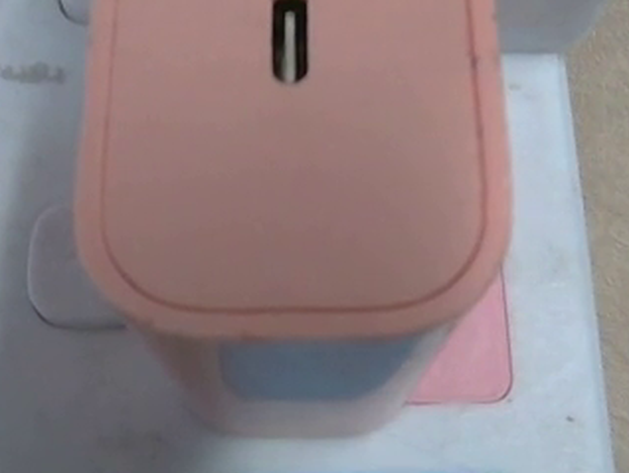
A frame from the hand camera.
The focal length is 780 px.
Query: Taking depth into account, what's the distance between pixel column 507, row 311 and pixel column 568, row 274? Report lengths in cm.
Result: 0.9 cm
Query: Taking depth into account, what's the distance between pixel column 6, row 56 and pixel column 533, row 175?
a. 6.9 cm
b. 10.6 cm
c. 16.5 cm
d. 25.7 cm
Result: a. 6.9 cm
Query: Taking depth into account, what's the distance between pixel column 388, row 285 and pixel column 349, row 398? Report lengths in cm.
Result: 1.9 cm
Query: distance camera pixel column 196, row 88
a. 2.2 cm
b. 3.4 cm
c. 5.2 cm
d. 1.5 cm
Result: c. 5.2 cm
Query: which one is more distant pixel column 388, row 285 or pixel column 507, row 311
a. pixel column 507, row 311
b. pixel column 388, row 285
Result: a. pixel column 507, row 311
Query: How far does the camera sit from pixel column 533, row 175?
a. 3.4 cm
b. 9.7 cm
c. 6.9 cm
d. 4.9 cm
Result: b. 9.7 cm
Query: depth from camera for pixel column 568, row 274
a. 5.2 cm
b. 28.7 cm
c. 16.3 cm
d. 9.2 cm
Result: d. 9.2 cm
